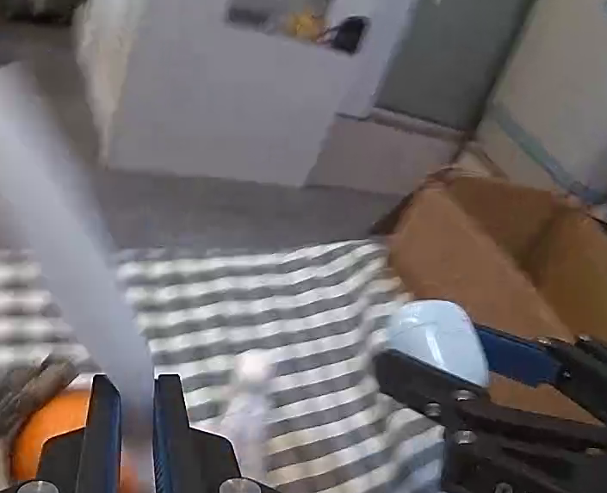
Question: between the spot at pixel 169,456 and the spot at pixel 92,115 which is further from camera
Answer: The spot at pixel 92,115.

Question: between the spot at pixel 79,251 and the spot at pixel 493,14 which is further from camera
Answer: The spot at pixel 493,14.

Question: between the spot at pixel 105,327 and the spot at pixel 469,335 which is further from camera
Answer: The spot at pixel 469,335.

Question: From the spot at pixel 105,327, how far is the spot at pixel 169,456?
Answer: 28 mm.

